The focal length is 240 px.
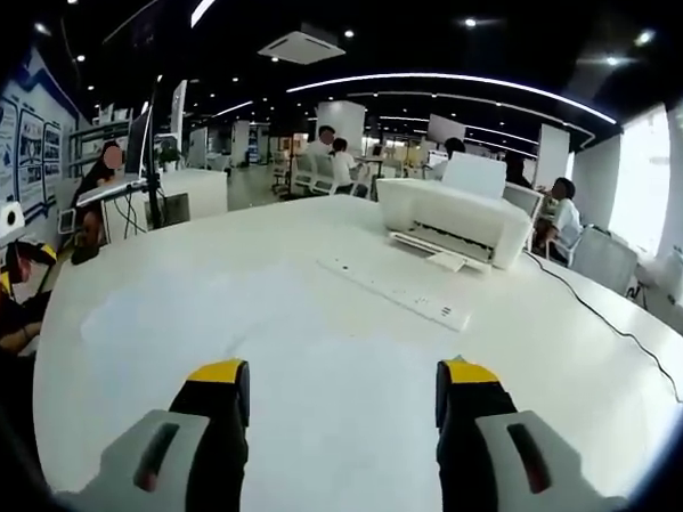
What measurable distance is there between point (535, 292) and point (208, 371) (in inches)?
23.05

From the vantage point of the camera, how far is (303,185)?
11.317 ft

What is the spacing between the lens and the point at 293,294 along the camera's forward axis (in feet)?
1.152

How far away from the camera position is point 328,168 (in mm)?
2951

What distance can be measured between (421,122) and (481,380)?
5500 millimetres

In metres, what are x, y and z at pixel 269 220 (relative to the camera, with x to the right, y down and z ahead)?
(-0.207, -0.102, 0.667)

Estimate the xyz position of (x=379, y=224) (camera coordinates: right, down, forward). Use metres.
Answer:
(0.114, -0.097, 0.721)

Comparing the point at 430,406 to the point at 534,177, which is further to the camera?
the point at 534,177

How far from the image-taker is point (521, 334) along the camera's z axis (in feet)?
0.927

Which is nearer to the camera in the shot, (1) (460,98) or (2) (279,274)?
(2) (279,274)

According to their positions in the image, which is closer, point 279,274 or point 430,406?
point 430,406

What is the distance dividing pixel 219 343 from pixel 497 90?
5.204 metres

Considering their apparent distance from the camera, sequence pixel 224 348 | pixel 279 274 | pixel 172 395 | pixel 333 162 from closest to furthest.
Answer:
pixel 172 395 → pixel 224 348 → pixel 279 274 → pixel 333 162

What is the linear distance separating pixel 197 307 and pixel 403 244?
0.472 metres

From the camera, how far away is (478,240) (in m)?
0.539

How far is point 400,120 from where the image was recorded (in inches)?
180.41

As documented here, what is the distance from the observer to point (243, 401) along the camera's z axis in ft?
0.251

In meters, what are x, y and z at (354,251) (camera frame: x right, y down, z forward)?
(0.027, -0.010, 0.519)

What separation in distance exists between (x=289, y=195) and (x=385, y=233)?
11.891ft

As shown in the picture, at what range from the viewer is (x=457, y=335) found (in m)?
0.288

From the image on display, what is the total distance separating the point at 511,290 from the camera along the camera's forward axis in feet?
1.337

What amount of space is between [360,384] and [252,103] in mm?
5796

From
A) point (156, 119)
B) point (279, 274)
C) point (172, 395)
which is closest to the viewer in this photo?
point (172, 395)
